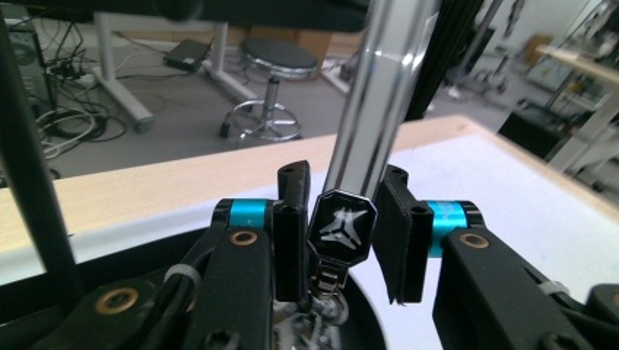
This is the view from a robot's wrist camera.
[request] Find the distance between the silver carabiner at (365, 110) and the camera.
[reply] 8.5 cm
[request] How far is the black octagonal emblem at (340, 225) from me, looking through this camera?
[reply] 8.6 cm
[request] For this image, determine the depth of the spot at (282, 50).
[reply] 124.0 cm
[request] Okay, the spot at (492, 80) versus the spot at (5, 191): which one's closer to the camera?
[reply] The spot at (5, 191)
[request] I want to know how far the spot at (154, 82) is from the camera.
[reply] 171.9 cm
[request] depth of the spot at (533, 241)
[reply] 35.5 cm
